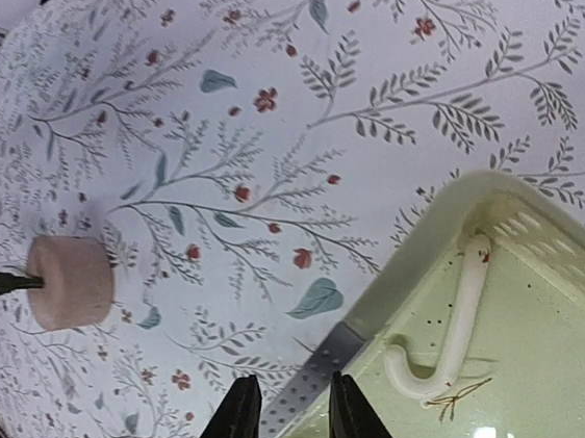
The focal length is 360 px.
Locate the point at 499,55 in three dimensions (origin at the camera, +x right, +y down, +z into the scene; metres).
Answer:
(0.115, -0.089, 0.159)

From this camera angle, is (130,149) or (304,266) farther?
(130,149)

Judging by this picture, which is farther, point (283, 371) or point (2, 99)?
point (2, 99)

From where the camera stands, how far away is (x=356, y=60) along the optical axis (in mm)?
192

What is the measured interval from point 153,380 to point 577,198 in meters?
0.30

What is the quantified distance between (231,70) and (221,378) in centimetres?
20.7

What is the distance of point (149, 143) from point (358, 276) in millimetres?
182

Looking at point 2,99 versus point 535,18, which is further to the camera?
point 2,99

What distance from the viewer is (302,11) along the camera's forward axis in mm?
208

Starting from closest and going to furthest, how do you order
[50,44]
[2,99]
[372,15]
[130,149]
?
[372,15], [130,149], [50,44], [2,99]

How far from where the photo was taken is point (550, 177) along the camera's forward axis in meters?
0.15

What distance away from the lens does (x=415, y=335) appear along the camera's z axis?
0.17m

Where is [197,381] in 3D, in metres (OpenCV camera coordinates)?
(-0.065, 0.112, 0.222)

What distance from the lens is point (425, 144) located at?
0.17m

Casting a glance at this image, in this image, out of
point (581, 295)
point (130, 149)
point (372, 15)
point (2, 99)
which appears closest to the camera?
point (581, 295)

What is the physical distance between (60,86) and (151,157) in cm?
20.2

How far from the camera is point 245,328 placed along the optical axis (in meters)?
0.21

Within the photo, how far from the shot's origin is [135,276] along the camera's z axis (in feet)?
0.82

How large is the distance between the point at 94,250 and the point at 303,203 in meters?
0.18

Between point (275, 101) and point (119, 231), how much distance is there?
0.524ft

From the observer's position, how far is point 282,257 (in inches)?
7.99

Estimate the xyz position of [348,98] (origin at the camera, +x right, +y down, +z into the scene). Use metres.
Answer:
(0.032, -0.069, 0.193)

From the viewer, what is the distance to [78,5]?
0.34m
